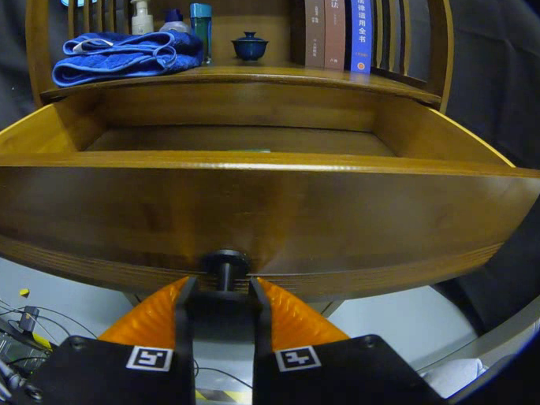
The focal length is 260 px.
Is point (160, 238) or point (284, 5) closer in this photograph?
point (160, 238)

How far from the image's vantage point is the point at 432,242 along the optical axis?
154mm

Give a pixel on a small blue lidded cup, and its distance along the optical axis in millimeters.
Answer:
[250,46], 395 millimeters

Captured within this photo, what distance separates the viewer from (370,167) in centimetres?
11.5

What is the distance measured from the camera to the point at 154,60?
220 millimetres

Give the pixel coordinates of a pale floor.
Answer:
(401, 321)

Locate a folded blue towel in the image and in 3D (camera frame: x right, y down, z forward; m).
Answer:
(125, 57), at (-0.156, -0.186, 0.213)

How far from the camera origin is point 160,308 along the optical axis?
102mm

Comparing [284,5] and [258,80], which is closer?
[258,80]

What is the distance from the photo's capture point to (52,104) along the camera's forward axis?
0.213 metres

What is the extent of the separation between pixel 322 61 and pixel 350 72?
0.206 feet

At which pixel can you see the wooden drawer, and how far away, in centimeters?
(235, 204), 12.1 centimeters

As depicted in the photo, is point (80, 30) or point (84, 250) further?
point (80, 30)

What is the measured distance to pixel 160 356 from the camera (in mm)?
63

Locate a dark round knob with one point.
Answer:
[225,263]

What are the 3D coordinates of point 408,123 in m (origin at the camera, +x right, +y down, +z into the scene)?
(0.199, -0.119, 0.309)

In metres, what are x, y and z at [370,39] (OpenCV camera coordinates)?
(0.197, -0.318, 0.346)

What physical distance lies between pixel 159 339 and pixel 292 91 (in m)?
0.368

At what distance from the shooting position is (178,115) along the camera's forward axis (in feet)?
1.166

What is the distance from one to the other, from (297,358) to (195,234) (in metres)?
0.088

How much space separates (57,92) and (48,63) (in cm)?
6.6

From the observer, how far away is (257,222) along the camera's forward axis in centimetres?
12.8
